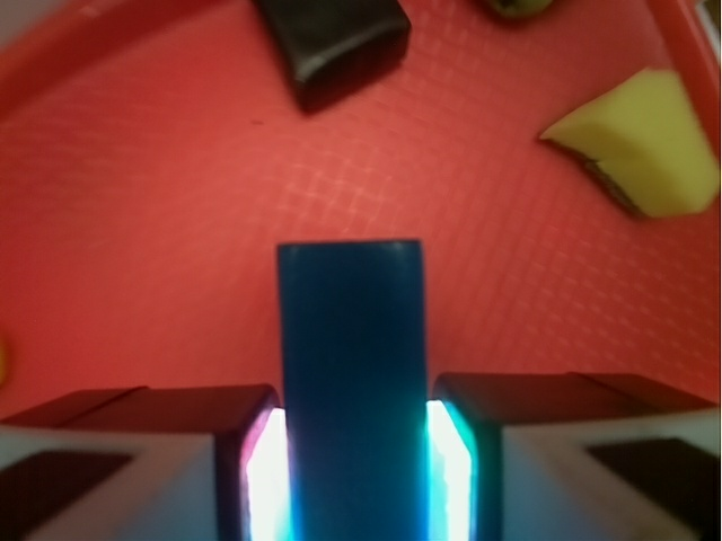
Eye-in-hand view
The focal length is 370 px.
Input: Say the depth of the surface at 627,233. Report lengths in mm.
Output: 150 millimeters.
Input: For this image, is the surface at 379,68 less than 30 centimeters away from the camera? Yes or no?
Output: Yes.
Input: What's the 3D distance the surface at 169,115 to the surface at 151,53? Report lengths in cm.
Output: 2.4 centimeters.
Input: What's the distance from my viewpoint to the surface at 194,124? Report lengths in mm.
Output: 135 millimeters.
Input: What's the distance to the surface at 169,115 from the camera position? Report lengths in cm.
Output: 13.4 centimeters.
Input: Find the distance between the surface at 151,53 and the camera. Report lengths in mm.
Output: 130 millimeters.
